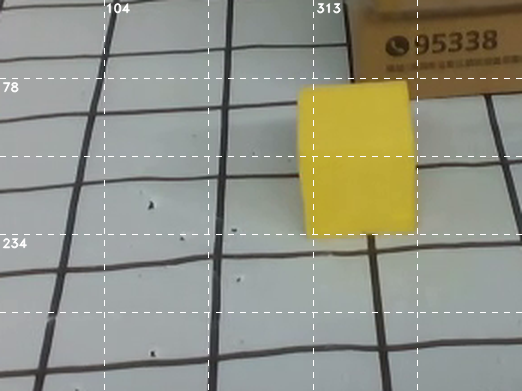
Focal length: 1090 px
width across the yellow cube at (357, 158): 36 mm
